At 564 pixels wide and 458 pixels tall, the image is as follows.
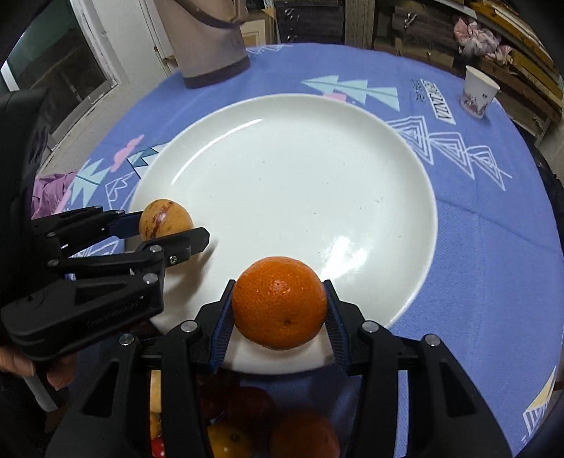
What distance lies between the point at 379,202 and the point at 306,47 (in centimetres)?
49.3

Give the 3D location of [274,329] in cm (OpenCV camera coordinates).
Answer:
(-0.2, 4.3, 8.9)

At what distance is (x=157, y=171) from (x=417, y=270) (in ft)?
0.787

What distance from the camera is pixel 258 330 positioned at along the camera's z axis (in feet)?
0.296

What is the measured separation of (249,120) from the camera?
8.64 inches

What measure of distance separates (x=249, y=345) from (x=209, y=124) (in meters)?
0.220

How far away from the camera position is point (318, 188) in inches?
7.12

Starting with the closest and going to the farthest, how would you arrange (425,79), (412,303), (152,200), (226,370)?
(226,370), (412,303), (152,200), (425,79)

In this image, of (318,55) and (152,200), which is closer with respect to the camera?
(152,200)

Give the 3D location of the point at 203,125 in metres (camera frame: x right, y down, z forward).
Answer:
(-0.084, -0.120, 0.211)

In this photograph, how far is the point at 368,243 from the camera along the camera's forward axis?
15.1 centimetres

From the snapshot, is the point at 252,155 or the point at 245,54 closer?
the point at 252,155

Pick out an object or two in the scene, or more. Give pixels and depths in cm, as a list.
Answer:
- dimpled skin (279, 303): 9.0 cm
- streaked fruit (165, 222): 12.6 cm

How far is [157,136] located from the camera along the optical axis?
287mm

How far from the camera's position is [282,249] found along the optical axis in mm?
162

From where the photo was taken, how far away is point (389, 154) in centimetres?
16.6

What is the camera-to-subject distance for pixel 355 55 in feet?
1.153

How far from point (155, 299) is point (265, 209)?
0.118 meters
